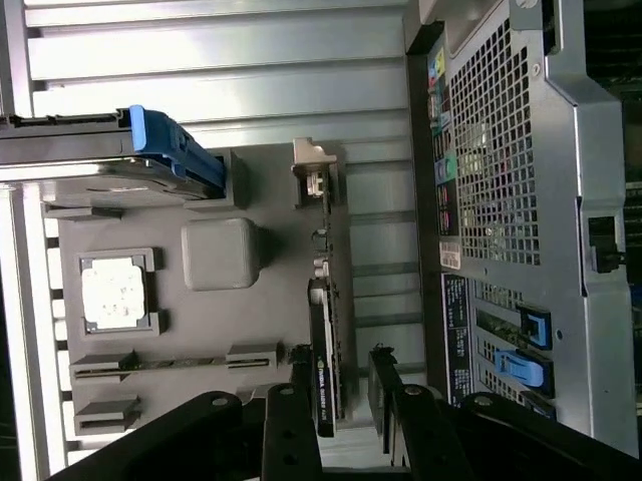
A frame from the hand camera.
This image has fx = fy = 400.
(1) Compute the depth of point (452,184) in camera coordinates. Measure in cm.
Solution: 25.5 cm, roughly.
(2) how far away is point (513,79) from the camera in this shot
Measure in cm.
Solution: Depth: 17.3 cm.
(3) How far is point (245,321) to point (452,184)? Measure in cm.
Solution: It's about 17.7 cm.
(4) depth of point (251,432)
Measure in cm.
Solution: I'd say 9.8 cm.
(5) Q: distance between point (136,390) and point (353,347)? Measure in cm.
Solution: Just about 16.7 cm.
